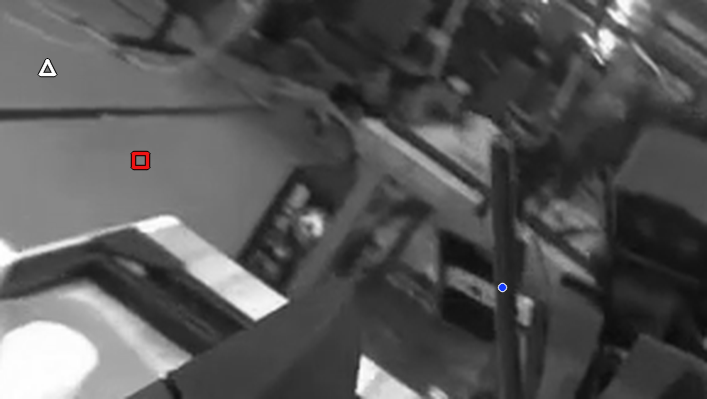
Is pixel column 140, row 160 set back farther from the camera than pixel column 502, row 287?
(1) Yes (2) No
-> (1)
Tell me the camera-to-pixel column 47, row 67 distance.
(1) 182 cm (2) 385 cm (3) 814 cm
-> (2)
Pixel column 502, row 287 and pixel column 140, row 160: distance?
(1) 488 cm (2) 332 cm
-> (2)
